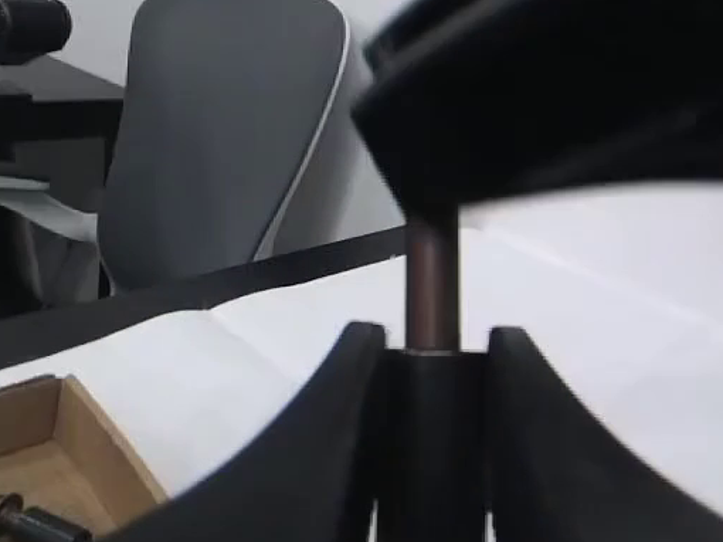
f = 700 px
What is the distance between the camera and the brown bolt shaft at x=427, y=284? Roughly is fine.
approximately 0.11 m
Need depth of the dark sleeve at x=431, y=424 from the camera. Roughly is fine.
approximately 0.10 m
